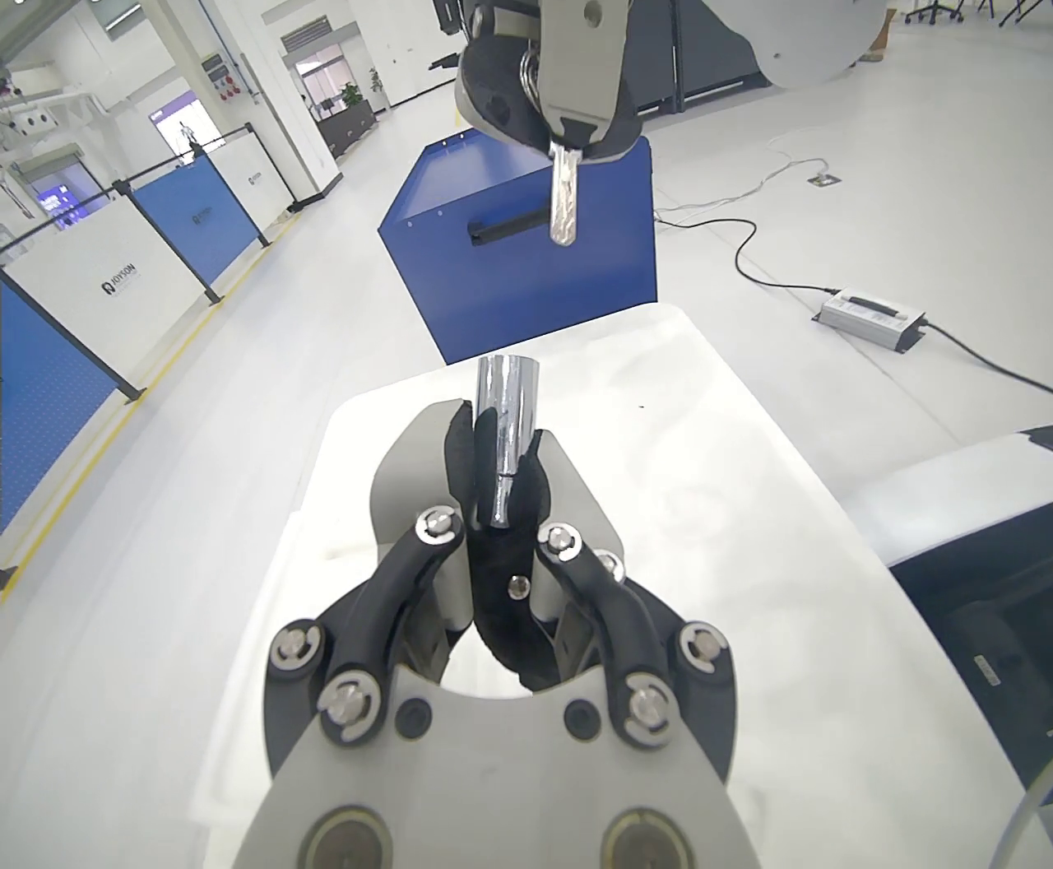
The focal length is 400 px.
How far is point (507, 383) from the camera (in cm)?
11.4
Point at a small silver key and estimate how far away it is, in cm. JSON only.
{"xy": [564, 158], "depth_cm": 11.3}
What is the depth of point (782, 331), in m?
1.312
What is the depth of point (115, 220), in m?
2.812
